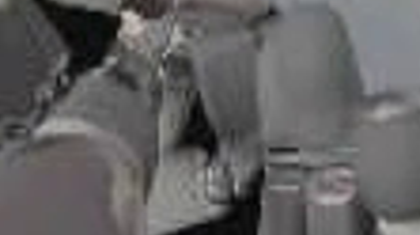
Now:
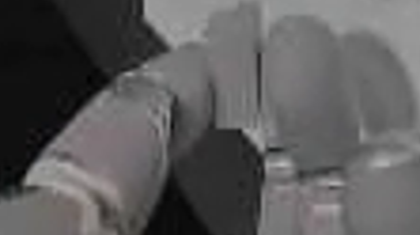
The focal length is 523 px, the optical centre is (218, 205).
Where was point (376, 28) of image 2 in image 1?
out of view
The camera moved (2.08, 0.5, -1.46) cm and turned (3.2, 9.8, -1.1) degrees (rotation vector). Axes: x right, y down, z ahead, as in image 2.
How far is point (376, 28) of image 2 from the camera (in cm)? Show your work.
Match in image 1: out of view, so can't triangulate
Estimated depth ≈ 21.7 cm
